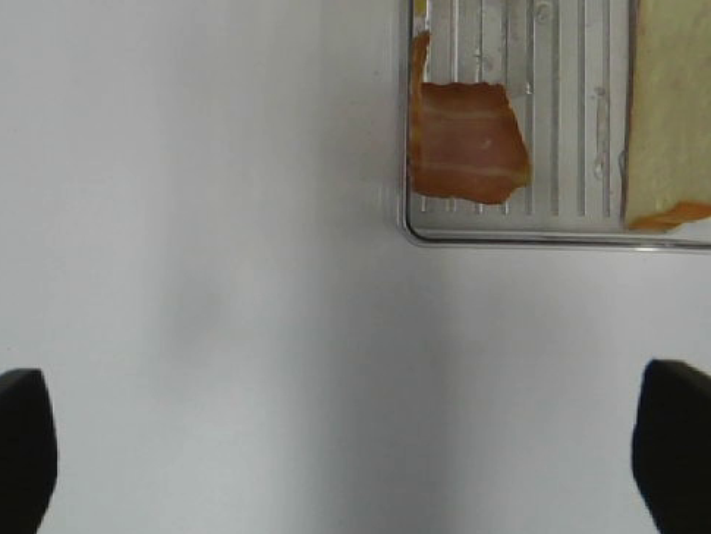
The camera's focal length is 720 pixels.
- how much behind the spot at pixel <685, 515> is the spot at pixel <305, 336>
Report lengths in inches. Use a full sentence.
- The spot at pixel <305, 336> is farther from the camera than the spot at pixel <685, 515> by 7.0 inches.
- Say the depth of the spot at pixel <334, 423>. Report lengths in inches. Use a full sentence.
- In this image, the depth of the spot at pixel <334, 423> is roughly 11.4 inches.
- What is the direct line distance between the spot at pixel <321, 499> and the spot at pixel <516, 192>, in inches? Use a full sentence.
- The distance from the spot at pixel <321, 499> to the spot at pixel <516, 192> is 5.7 inches.
